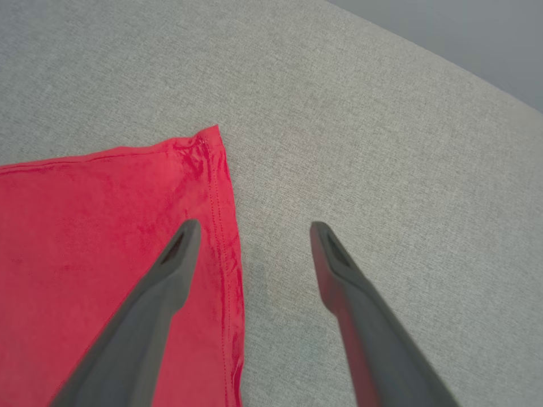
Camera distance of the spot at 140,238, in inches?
Its depth is about 8.0 inches.
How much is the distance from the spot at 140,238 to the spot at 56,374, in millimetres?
Close to 108 millimetres.
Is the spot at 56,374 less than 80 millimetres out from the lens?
No
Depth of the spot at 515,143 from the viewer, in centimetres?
Looks like 29.4 centimetres.
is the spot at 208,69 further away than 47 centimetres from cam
No
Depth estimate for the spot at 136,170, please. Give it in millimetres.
The spot at 136,170 sits about 210 millimetres away.
